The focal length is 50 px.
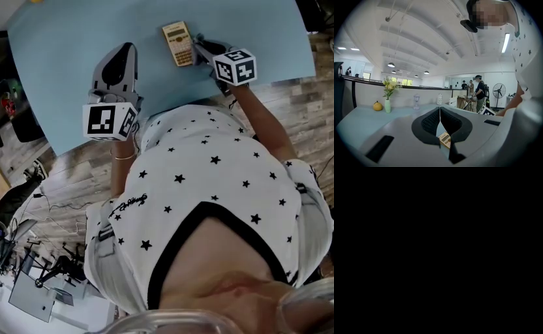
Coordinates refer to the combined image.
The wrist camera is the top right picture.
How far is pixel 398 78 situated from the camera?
4372mm

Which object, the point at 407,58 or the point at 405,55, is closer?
the point at 405,55

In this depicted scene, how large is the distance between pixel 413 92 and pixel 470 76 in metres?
4.770

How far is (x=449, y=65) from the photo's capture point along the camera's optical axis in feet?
14.169

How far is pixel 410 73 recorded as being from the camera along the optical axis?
17.035 feet

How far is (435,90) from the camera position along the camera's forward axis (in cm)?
89.8

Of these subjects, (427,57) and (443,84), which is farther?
(443,84)

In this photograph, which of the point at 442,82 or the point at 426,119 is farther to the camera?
the point at 442,82

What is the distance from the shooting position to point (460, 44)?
92.92 inches

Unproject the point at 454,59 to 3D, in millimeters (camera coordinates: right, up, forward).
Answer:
(1376, 2028, 3958)

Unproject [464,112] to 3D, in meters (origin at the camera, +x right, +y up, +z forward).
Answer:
(0.315, -0.376, 0.511)

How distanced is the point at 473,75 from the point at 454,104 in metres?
3.839

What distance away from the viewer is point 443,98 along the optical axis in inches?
40.97

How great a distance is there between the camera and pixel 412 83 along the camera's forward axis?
4.914 meters

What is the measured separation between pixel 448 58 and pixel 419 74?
366.4 centimetres

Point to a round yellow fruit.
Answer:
(378, 106)

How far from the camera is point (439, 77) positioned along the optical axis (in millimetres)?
5081

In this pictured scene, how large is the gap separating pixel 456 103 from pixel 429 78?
4776 millimetres
